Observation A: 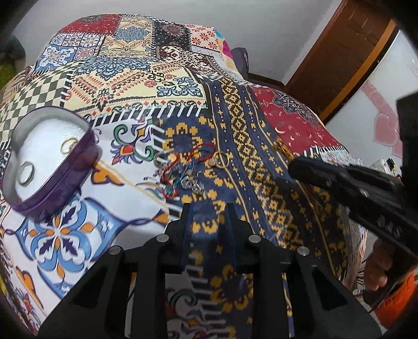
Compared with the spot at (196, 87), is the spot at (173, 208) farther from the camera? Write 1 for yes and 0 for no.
0
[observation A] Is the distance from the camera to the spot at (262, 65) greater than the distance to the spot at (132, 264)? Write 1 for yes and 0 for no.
1
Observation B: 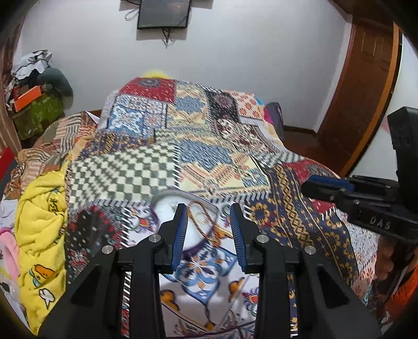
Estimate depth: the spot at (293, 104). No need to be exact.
about 163 cm
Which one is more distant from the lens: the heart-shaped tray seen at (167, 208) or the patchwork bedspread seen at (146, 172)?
the patchwork bedspread
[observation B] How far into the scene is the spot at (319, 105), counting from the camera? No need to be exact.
about 167 cm
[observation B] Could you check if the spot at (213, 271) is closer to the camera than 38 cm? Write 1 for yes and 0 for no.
1
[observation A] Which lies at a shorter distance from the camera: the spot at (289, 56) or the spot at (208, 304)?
the spot at (208, 304)
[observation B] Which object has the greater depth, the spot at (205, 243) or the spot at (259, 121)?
the spot at (259, 121)
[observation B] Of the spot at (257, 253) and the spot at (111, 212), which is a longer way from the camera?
the spot at (111, 212)
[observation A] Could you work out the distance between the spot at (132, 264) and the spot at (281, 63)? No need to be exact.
about 221 cm
